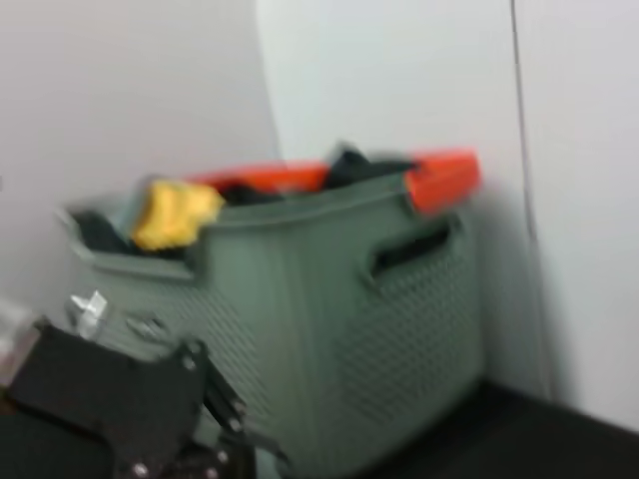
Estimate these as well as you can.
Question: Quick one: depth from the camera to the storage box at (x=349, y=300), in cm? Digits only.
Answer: 41.9

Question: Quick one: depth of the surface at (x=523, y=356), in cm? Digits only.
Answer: 59.9

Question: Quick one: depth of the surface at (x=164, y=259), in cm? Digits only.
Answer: 46.9

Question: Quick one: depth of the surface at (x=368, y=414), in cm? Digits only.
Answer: 44.2

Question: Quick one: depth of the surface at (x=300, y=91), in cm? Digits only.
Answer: 77.2

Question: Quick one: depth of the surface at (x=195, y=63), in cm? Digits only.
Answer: 76.1

